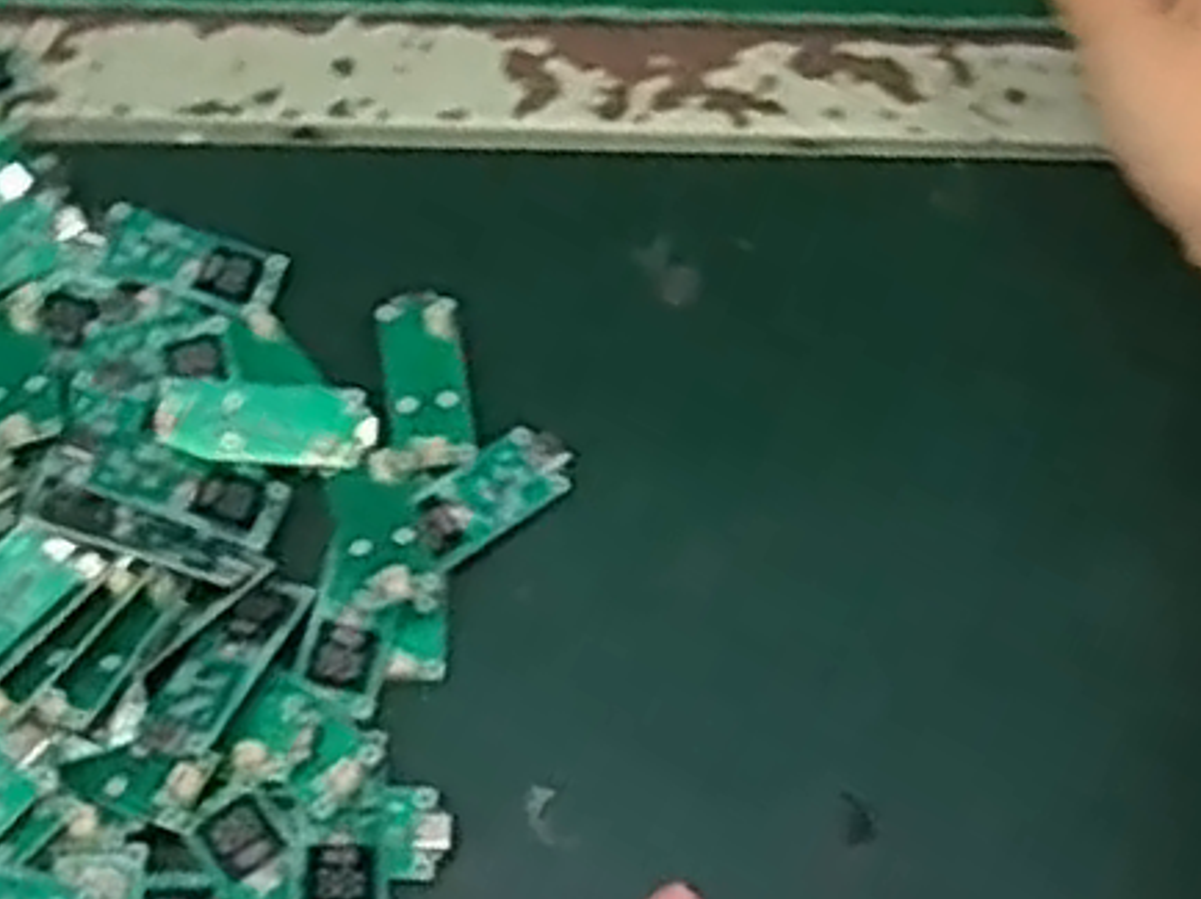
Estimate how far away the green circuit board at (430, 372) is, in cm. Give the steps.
Endpoints: (417, 292), (432, 473)
Physical span ~ 4.5 cm
Apparent span = sqrt((432 - 417)**2 + (473 - 292)**2) = 182 px
Focal length ~ 1750 px
Depth = focal length * physical span / apparent span = 1750 * 4.5 / 182 = 43.3 cm
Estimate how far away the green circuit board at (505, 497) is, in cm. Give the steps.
Endpoints: (425, 541), (566, 448)
Physical span ~ 4.1 cm
Apparent span = sqrt((566 - 425)**2 + (541 - 448)**2) = 169 px
Depth = focal length * physical span / apparent span = 1750 * 4.1 / 169 = 42.5 cm
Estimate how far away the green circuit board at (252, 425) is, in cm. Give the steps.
Endpoints: (152, 421), (379, 431)
Physical span ~ 5.5 cm
Apparent span = sqrt((379 - 152)**2 + (431 - 421)**2) = 227 px
Depth = focal length * physical span / apparent span = 1750 * 5.5 / 227 = 42.4 cm
